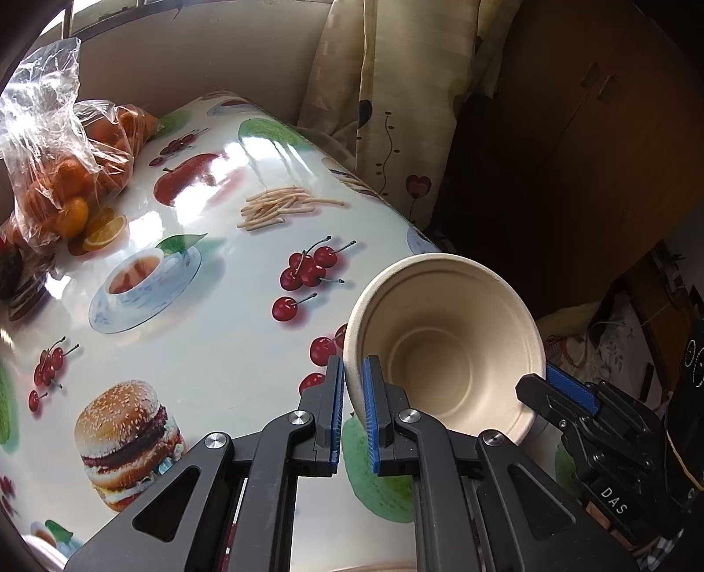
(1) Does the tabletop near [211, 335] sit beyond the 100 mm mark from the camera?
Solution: yes
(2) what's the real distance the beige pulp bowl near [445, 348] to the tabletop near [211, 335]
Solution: about 161 mm
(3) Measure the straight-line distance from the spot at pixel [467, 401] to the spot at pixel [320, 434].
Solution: about 133 mm
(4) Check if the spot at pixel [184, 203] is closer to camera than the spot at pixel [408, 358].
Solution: no
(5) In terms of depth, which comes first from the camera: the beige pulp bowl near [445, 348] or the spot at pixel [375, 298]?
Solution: the spot at pixel [375, 298]
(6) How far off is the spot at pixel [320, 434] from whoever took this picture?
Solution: about 75 mm
